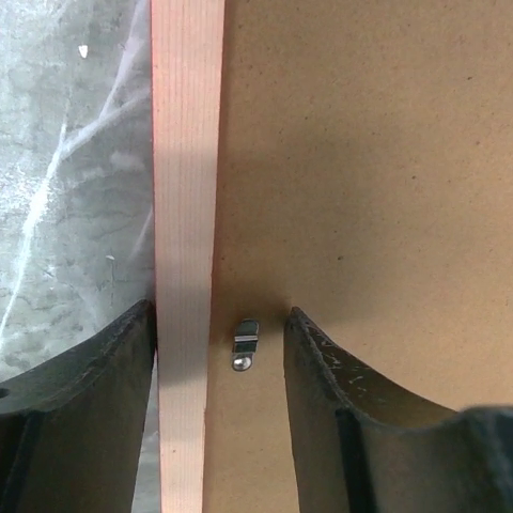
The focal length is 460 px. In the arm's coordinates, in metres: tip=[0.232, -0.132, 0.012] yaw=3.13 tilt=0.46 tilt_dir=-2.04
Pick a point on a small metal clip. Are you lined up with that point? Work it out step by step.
Small metal clip: pixel (249, 326)
Going straight down, the gripper lands at: (221, 313)
Error right in the picture ≈ 0.009 m
Error up in the picture ≈ -0.006 m
Picture right, in the arm's axes = (cos(yaw), sin(yaw)) = (cos(3.13), sin(3.13)) = (-1.000, 0.012)
Picture up, in the arm's axes = (-sin(yaw), cos(yaw)) = (-0.012, -1.000)
Move = error right · picture right + error up · picture up = 0.009 · (-1.000, 0.012) + (-0.006) · (-0.012, -1.000) = (-0.009, 0.006) m
Goal = tip + move = (0.232, -0.132) + (-0.009, 0.006) = (0.223, -0.126) m
Distance to move = √((-0.009)² + 0.006²) = 0.011 m
Lined up (within 0.02 m)? 0.011 < 0.02, so yes
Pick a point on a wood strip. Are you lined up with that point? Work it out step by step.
Wood strip: pixel (186, 20)
Going straight down, the gripper lands at: (221, 313)
Error right in the picture ≈ -0.009 m
Error up in the picture ≈ 0.084 m
Picture right, in the arm's axes = (cos(yaw), sin(yaw)) = (cos(3.13), sin(3.13)) = (-1.000, 0.012)
Picture up, in the arm's axes = (-sin(yaw), cos(yaw)) = (-0.012, -1.000)
Move = error right · picture right + error up · picture up = -0.009 · (-1.000, 0.012) + 0.084 · (-0.012, -1.000) = (0.008, -0.084) m
Goal = tip + move = (0.232, -0.132) + (0.008, -0.084) = (0.240, -0.216) m
Distance to move = √(0.008² + (-0.084)²) = 0.084 m
Lined up (within 0.02 m)? 0.084 ≥ 0.02, so no
